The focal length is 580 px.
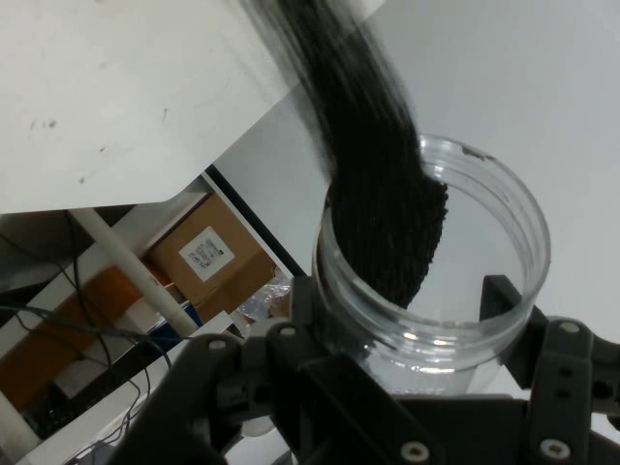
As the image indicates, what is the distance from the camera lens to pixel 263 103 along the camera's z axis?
0.762 meters

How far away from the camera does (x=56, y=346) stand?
4.199 ft

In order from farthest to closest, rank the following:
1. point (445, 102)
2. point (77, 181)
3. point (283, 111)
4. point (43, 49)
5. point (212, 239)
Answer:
point (212, 239) → point (283, 111) → point (445, 102) → point (77, 181) → point (43, 49)

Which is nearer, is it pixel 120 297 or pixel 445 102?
pixel 445 102

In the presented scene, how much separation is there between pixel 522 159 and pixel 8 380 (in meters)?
1.172

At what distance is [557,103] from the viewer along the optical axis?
1.034 meters

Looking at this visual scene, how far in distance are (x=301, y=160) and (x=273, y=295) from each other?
1.333 ft

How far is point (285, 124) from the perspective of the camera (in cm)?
119.3

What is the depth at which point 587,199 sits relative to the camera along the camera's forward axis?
105.4cm

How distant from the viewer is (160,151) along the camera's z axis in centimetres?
64.6

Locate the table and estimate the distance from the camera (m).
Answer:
(117, 97), 0.475 m

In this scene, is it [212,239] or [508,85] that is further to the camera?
[212,239]

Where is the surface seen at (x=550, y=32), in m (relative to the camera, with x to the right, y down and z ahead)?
(0.412, -0.342, 1.015)

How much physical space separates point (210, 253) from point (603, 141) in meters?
0.847

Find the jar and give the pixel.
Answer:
(523,243)

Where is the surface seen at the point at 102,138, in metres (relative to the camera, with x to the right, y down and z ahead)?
(-0.183, -0.082, 0.517)

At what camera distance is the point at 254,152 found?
1.214 m

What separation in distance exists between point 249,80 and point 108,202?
210 millimetres

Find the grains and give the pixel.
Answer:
(387, 223)

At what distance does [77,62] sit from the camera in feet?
1.294
